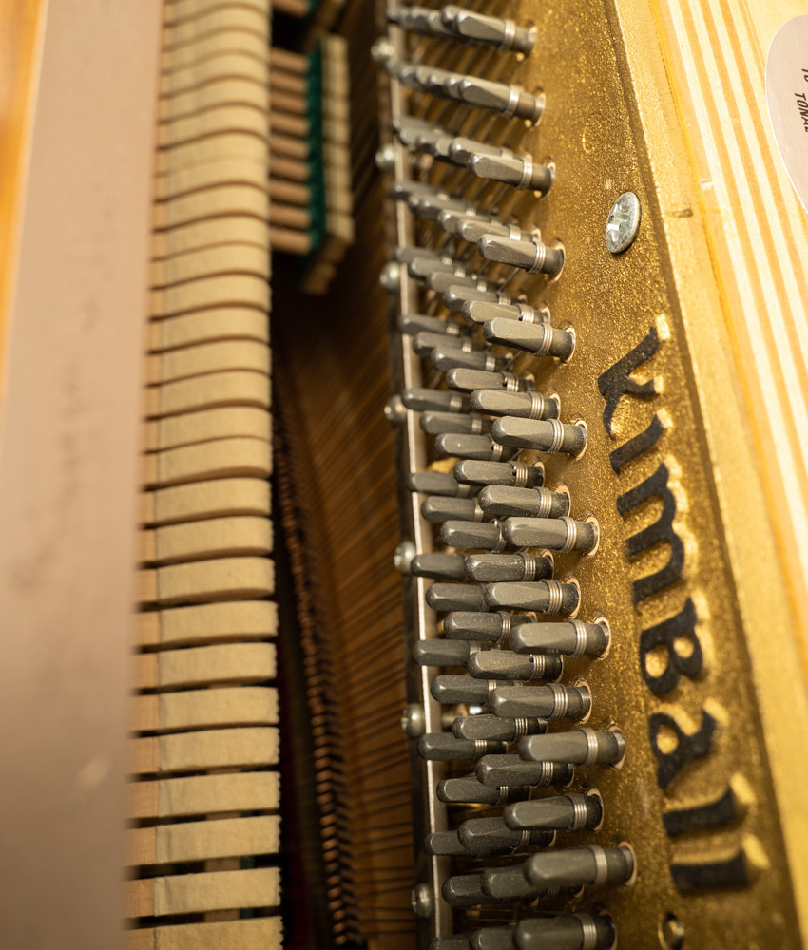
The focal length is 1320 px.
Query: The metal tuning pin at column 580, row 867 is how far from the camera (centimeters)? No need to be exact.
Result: 34
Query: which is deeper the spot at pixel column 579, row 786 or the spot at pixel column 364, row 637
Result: spot at pixel column 364, row 637
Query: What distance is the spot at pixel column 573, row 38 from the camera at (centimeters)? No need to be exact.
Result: 42
